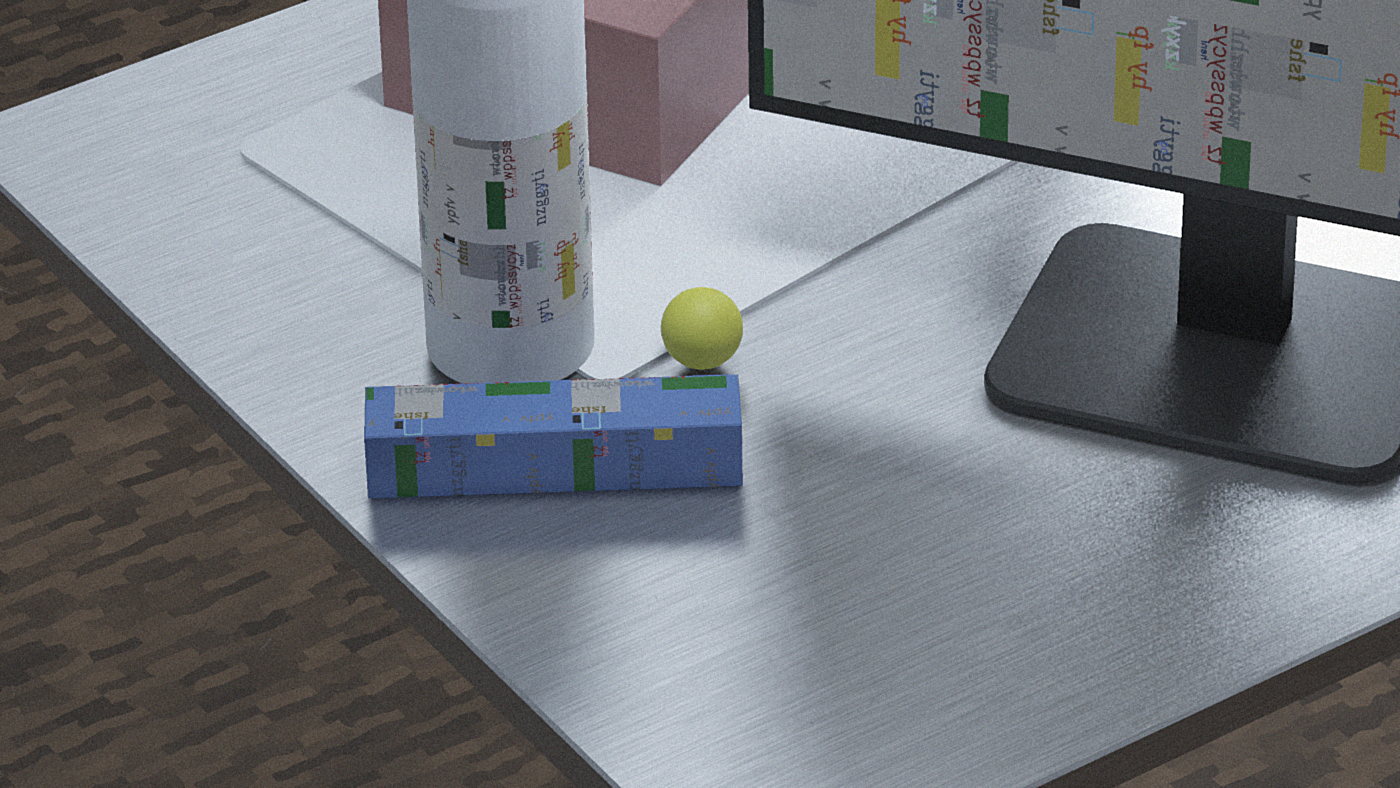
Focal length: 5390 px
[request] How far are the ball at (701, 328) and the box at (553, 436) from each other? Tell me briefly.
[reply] About 0.12 m.
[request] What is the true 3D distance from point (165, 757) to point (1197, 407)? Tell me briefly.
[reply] Somewhere around 1.18 m.
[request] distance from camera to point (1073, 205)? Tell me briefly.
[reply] It's 2.91 m away.
